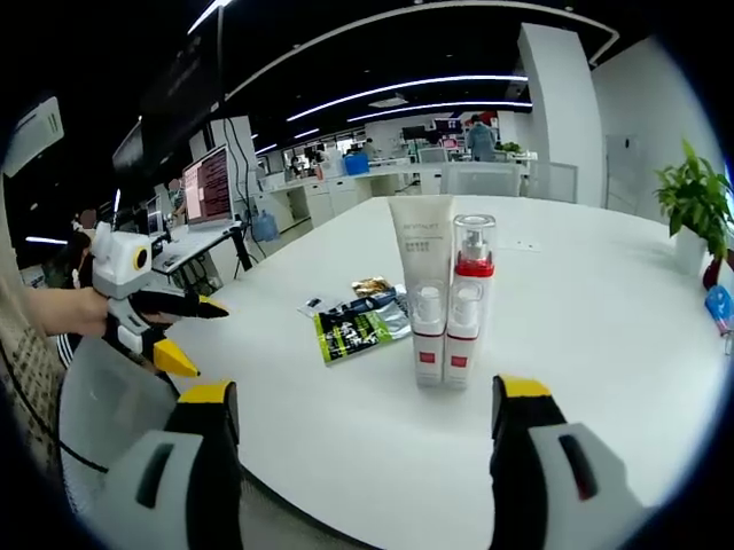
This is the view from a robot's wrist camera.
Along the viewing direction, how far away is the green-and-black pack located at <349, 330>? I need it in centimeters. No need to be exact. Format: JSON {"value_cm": 34}
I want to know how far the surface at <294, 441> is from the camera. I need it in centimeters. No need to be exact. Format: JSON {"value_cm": 20}
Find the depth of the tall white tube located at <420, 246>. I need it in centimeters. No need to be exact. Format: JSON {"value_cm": 22}
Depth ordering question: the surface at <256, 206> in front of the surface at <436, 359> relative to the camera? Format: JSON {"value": false}
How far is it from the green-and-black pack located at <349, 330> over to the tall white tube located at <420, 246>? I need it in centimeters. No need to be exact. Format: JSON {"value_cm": 18}
